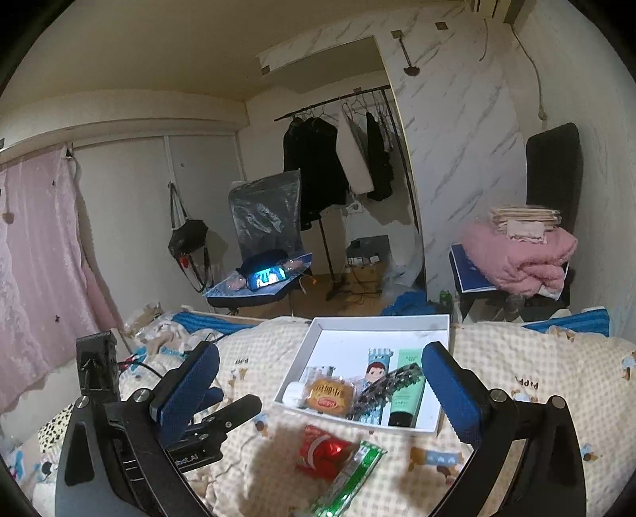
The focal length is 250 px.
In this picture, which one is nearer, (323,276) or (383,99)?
(383,99)

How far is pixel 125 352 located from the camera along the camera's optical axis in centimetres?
110.4

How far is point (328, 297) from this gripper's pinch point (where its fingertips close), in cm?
178.9

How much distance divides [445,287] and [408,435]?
1.240 meters

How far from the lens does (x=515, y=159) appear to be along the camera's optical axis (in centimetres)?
85.8

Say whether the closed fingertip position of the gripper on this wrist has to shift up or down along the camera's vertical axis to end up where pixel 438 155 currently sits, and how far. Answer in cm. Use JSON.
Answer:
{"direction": "up", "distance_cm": 63.5}

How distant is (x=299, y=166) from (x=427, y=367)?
158.8 centimetres

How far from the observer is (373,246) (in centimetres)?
169.4

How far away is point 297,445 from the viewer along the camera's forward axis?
31.5cm

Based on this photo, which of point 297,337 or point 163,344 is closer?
point 297,337

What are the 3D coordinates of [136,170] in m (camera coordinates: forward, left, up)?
(1.208, 1.249, 0.695)

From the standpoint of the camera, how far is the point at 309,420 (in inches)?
13.62

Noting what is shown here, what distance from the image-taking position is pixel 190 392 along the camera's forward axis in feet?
0.245

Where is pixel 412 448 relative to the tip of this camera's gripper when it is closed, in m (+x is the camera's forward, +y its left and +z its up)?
(0.108, -0.115, -0.186)

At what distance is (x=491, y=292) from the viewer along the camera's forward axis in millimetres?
605

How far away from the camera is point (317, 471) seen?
263 millimetres

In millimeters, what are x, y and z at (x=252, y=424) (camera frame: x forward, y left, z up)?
(356, 118, -263)

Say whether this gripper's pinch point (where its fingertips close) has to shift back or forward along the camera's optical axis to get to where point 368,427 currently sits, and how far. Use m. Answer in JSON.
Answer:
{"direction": "forward", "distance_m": 0.152}

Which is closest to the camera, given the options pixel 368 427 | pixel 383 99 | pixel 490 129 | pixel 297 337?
pixel 368 427

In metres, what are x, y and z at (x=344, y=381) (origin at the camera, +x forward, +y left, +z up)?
(0.349, -0.036, -0.167)

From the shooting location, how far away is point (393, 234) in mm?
1822

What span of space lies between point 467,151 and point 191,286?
1968mm

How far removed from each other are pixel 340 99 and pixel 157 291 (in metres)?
1.830

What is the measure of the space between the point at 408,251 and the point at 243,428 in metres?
1.716

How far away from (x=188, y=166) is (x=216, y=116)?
489 mm

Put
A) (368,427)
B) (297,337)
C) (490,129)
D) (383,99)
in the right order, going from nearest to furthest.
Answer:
(368,427) < (297,337) < (490,129) < (383,99)

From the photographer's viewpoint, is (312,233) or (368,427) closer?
(368,427)
